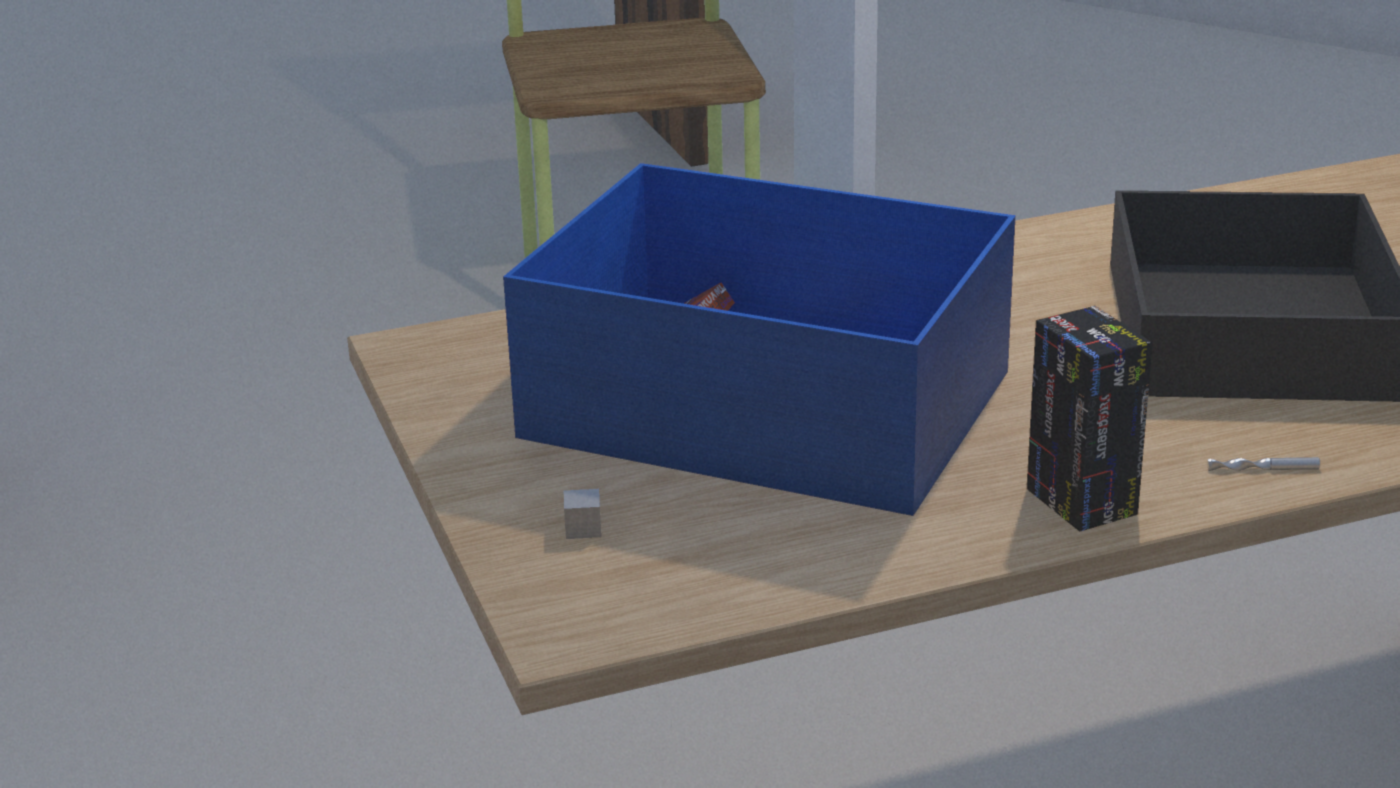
Operator: Which of the two, the bin at (1259, 276) or the cube at (582, 513), is further from the camera? Use a full sentence.
Robot: Of the bin at (1259, 276) and the cube at (582, 513), the one sitting further away is the bin.
Operator: Now determine: the spot at (949, 376) or the spot at (1223, 85), which is farther from the camera? Use a full sentence.
Robot: In this photo, of the spot at (949, 376) and the spot at (1223, 85), the more distant one is the spot at (1223, 85).
Operator: What distance separates the spot at (1183, 10) from the camera? Give it in m. Use a full sentence.
Robot: The spot at (1183, 10) has a depth from the camera of 5.43 metres.
Operator: Quick check: how far is the box at (1088, 417) from the bin at (1259, 276)? Give it in m. Use a full sentence.
Robot: The vector from the box at (1088, 417) to the bin at (1259, 276) has a length of 0.59 metres.
Operator: Give me the direct distance from the spot at (1183, 10) to the cube at (582, 513). Give it in m. Use a full sentence.
Robot: In the real scene, the spot at (1183, 10) and the cube at (582, 513) are separated by 3.99 metres, point to point.
Operator: What's the range from the camera to the box at (1088, 417)? Give it in m. Use a full sentence.
Robot: Measured from the camera, the box at (1088, 417) is 1.78 metres away.
Operator: Which is more close to camera, the spot at (559, 572) or the spot at (1013, 330)? Use a full sentence.
Robot: From the camera's viewpoint, the closer of the spot at (559, 572) and the spot at (1013, 330) is the spot at (559, 572).
Operator: Tell me the distance from the viewpoint to the spot at (807, 276). Give it in m. Use a full sentence.
Robot: The camera is separated from the spot at (807, 276) by 2.15 metres.
